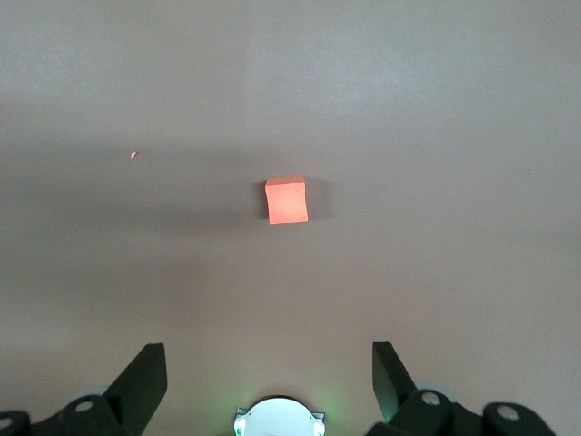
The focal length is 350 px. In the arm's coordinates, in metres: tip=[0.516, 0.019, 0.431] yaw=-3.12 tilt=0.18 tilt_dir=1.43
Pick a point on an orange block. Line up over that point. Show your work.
Orange block: at (285, 191)
Going straight down, the gripper lands at: (290, 183)
Gap right in the image ~ -0.006 m
Gap up in the image ~ -0.010 m
Image right, in the arm's axes = (cos(yaw), sin(yaw)) = (cos(-3.12), sin(-3.12)) = (-1.000, -0.022)
Image up, in the arm's axes = (-sin(yaw), cos(yaw)) = (0.022, -1.000)
Move = gap right * image right + gap up * image up = -0.006 * (-1.000, -0.022) + (-0.010) * (0.022, -1.000) = (0.006, 0.010) m
New position = tip + move = (0.516, 0.019) + (0.006, 0.010) = (0.522, 0.029) m
Length of the move = sqrt(0.006**2 + 0.010**2) = 0.012 m
Already lined up (within 0.02 m)? 0.012 < 0.02, so yes
